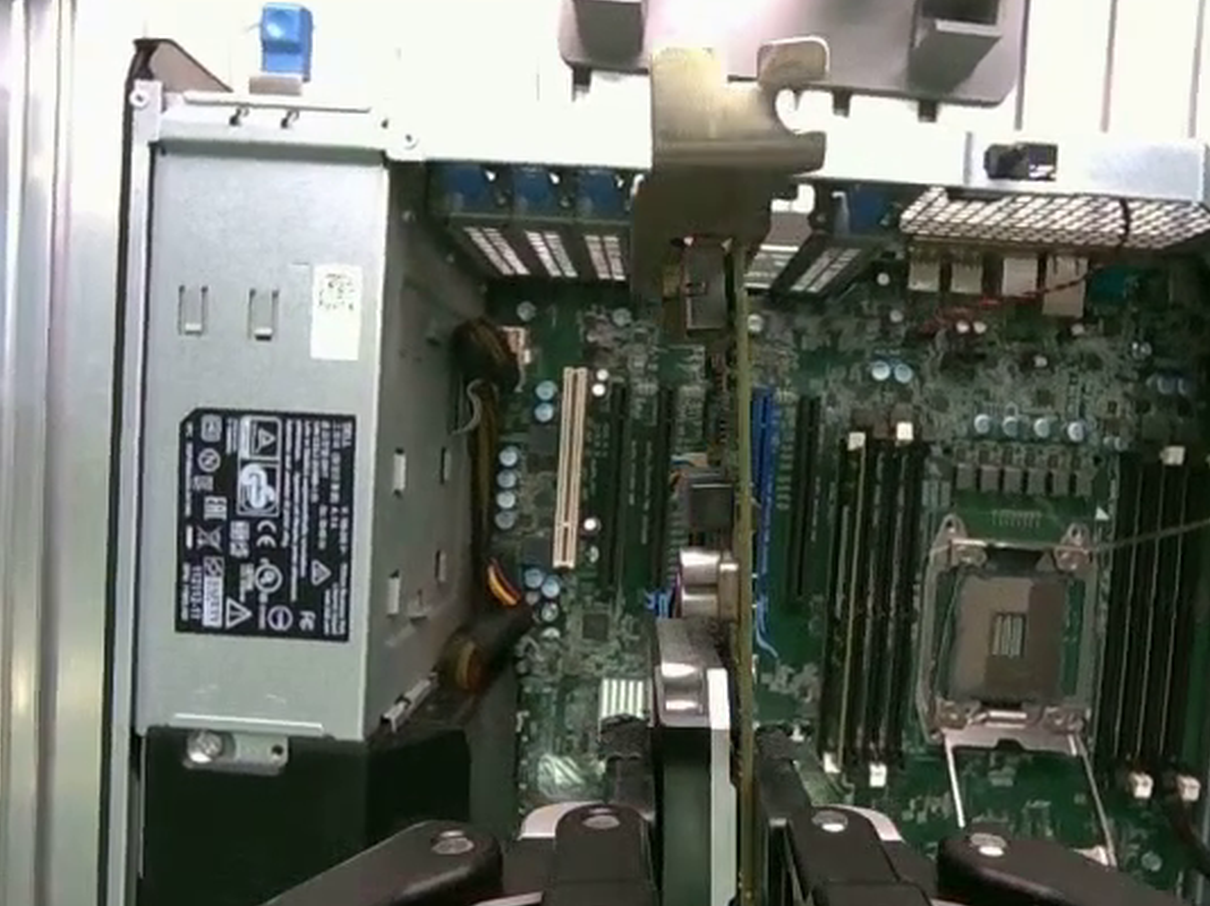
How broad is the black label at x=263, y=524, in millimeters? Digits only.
49
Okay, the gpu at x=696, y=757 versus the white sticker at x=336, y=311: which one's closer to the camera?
gpu
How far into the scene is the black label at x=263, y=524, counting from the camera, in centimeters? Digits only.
25.1
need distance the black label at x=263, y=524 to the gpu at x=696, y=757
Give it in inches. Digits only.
6.7
